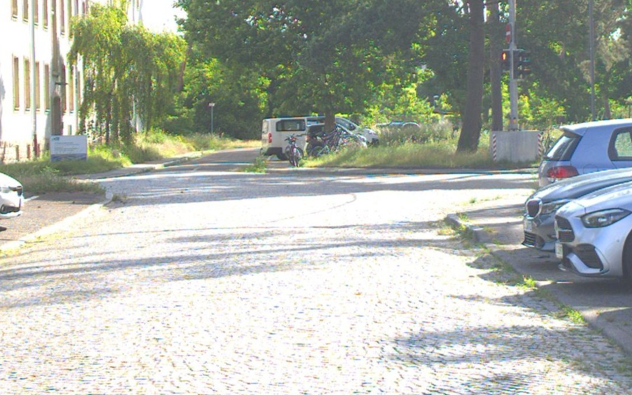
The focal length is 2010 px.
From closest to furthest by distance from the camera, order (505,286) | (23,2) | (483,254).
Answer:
(505,286) → (483,254) → (23,2)

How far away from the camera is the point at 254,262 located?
21.5 meters

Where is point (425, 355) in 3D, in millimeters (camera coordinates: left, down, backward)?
(-704, 1007, -12901)

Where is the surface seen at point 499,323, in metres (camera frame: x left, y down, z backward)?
(-1.38, 0.94, -15.14)

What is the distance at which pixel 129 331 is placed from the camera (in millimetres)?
14430

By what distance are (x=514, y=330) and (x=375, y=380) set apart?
9.83 ft

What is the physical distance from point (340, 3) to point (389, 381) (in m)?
65.9

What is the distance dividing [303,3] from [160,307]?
60738 millimetres

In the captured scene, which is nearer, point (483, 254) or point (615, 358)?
point (615, 358)

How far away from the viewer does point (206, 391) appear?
11.3m

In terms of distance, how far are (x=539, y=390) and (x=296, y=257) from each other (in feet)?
35.3

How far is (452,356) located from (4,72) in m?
59.3

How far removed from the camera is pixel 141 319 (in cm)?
1542

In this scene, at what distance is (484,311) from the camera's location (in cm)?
1612

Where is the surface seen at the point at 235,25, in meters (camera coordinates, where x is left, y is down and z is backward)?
(3.18, -6.75, -79.52)

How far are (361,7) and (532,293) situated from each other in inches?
2324

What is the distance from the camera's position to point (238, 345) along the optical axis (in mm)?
13607

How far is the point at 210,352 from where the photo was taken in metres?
13.2

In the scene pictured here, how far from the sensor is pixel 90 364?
12.6 m

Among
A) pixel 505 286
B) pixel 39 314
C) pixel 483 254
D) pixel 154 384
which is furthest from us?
pixel 483 254

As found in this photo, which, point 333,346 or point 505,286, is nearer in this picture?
point 333,346

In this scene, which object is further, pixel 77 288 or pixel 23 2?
pixel 23 2

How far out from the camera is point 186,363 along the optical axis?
12.5m
